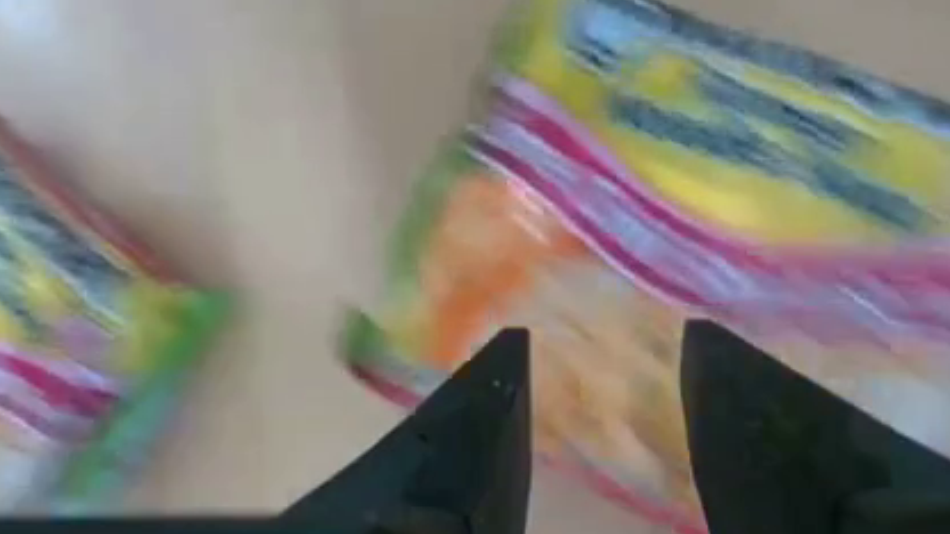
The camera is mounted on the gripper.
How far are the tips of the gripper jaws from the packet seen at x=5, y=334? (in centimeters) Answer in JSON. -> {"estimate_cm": 17.3}
